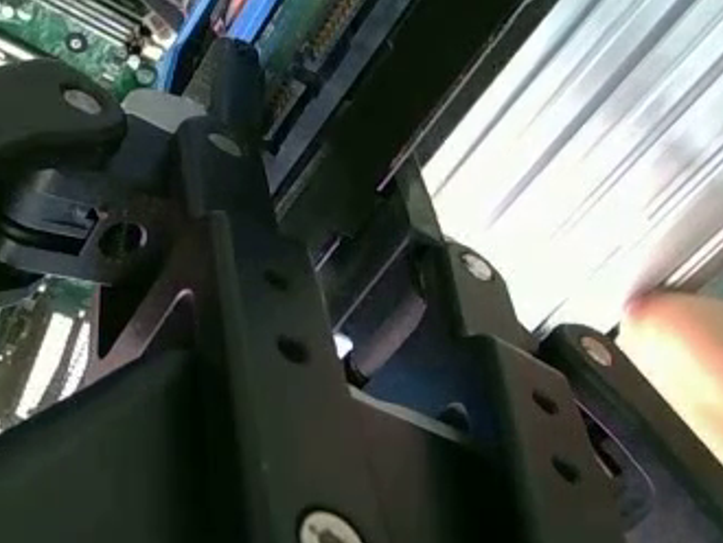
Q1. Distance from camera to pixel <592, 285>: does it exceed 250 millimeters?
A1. Yes

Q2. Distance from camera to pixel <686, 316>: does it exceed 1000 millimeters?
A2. No

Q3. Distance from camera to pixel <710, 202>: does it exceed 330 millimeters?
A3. Yes

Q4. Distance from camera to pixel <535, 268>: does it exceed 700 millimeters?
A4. No

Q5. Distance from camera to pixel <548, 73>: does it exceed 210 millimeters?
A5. Yes

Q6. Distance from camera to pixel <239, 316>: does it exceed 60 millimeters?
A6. Yes

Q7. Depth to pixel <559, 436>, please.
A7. 97 millimeters

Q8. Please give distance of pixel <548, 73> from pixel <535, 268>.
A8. 129 millimeters

